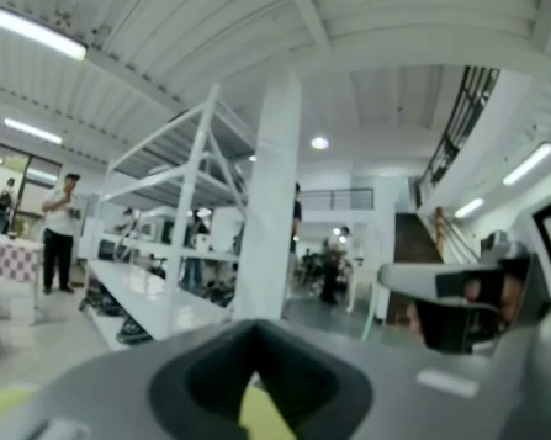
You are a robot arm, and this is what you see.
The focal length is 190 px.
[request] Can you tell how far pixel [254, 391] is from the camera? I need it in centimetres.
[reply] Its depth is about 40.6 centimetres.
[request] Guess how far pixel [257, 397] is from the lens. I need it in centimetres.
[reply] Estimated at 38.3 centimetres.
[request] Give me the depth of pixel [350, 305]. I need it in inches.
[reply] Around 111.0 inches.
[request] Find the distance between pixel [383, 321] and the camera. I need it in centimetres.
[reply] About 219.9 centimetres.
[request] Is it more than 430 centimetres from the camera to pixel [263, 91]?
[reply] no
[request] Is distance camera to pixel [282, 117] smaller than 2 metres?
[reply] yes
